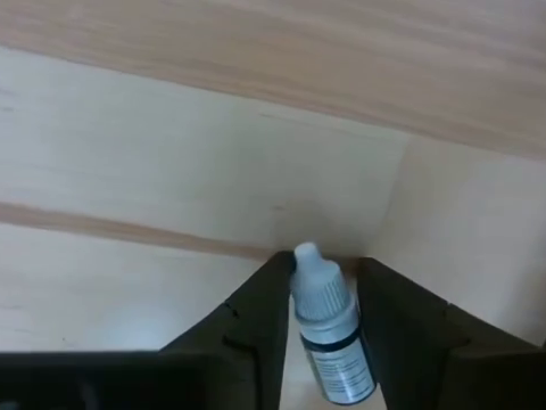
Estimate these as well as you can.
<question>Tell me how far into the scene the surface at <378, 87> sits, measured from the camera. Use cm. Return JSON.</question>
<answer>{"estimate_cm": 8.6}</answer>
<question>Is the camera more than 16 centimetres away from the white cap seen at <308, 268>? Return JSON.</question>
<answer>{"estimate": false}</answer>
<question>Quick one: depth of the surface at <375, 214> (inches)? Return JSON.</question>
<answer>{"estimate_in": 3.9}</answer>
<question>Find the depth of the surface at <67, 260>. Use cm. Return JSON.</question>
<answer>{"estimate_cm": 9.7}</answer>
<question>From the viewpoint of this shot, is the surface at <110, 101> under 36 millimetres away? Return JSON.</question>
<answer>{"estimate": false}</answer>
